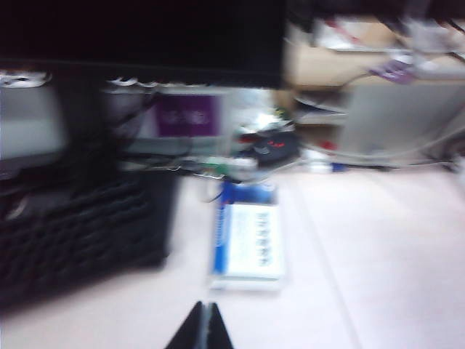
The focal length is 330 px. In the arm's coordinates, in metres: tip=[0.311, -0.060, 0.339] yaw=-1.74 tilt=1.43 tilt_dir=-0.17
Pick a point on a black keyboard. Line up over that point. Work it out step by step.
Black keyboard: at (105, 229)
Going straight down, the gripper lands: below the picture
Error right in the picture ≈ -0.169 m
Error up in the picture ≈ 0.257 m
Picture right, in the arm's axes = (cos(yaw), sin(yaw)) = (cos(-1.74), sin(-1.74)) = (-0.168, -0.986)
Picture up, in the arm's axes = (-sin(yaw), cos(yaw)) = (0.986, -0.168)
Move = error right * picture right + error up * picture up = -0.169 * (-0.168, -0.986) + 0.257 * (0.986, -0.168) = (0.282, 0.123) m
New position = tip + move = (0.311, -0.060) + (0.282, 0.123) = (0.593, 0.063) m
Distance to move = sqrt(0.282^2 + 0.123^2) = 0.308 m
Lined up to begin with (within 0.02 m)? 0.308 >= 0.02, so no
